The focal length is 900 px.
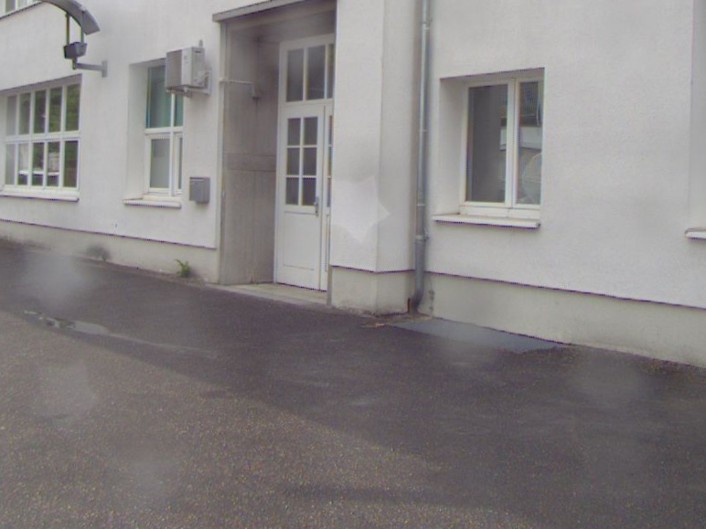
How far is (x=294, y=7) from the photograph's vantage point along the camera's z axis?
10.7m

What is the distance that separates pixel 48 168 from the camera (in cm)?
2057

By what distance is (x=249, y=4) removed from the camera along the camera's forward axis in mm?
11056

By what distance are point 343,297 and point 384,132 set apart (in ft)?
6.02

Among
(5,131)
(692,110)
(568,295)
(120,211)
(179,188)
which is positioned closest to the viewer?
(692,110)

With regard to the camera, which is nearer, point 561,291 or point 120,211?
point 561,291

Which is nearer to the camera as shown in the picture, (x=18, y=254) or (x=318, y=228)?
(x=318, y=228)

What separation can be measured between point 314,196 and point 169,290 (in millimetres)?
2247

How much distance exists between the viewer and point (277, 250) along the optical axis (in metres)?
12.4

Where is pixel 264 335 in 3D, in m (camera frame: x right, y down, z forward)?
(-1.24, 0.93, 12.36)

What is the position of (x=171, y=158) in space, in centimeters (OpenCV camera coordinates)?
(-280, -156, 1353)

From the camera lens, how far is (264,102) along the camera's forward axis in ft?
40.4

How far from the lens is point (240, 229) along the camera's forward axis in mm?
12215

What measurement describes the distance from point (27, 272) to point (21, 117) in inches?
355

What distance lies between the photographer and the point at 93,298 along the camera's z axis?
10.2 metres

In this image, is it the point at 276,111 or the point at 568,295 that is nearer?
the point at 568,295

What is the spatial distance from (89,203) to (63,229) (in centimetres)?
121

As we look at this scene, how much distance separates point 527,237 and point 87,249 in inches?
345

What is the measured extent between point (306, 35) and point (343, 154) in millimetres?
2516

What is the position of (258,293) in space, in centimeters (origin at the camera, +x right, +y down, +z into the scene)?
(-117, 33, 1090)

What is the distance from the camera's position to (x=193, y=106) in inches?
486

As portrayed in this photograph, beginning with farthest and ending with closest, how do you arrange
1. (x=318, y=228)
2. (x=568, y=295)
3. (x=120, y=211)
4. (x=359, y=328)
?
(x=120, y=211), (x=318, y=228), (x=359, y=328), (x=568, y=295)

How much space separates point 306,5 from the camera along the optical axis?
10.5m
